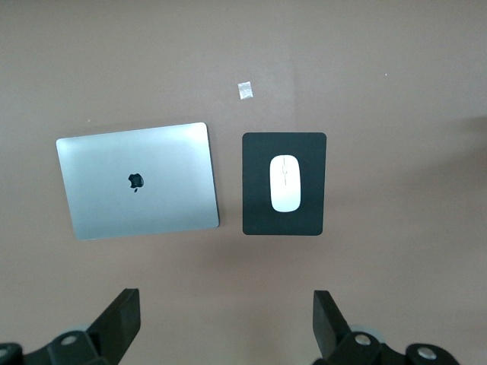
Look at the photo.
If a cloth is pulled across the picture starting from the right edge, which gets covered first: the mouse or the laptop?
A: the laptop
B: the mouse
B
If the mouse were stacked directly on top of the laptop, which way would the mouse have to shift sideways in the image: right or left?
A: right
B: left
B
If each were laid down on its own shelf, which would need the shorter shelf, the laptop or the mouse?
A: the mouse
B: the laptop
A
